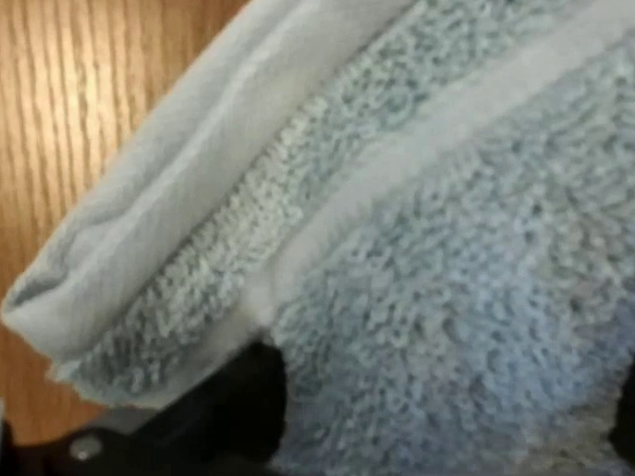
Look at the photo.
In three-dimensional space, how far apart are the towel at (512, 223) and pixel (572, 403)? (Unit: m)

0.037 m.

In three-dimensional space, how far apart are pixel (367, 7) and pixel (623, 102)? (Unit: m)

0.045 m.

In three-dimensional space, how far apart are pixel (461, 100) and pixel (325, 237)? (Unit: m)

0.034 m.

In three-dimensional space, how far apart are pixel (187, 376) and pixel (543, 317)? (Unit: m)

0.071 m.

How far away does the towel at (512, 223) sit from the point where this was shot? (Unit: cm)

11.8 cm.

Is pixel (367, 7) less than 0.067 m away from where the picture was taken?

Nope.

